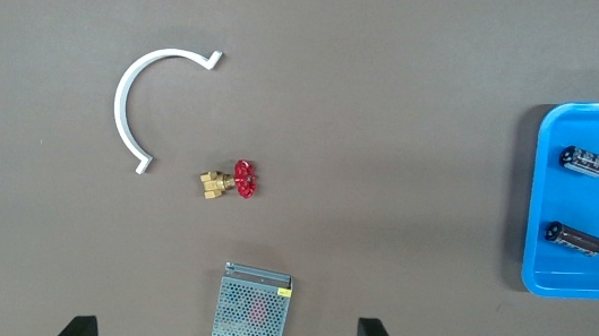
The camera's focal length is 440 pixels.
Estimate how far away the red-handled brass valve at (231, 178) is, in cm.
59.7
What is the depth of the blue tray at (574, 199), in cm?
59.7
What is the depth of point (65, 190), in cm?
64.1
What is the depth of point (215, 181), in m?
0.602
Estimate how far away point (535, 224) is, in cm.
57.7
